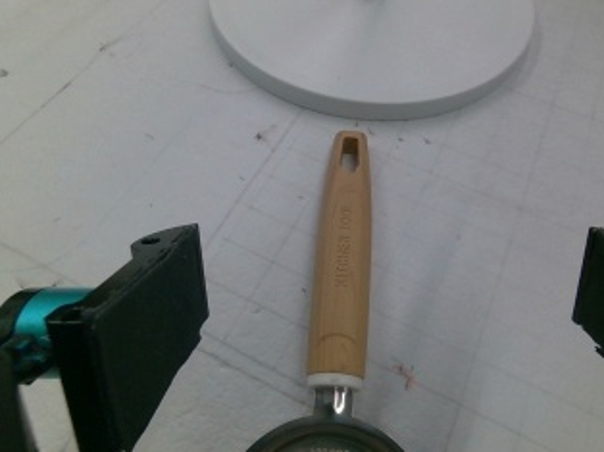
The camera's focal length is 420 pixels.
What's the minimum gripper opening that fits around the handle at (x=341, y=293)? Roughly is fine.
2 cm.
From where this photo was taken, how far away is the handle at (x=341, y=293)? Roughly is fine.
16 cm.
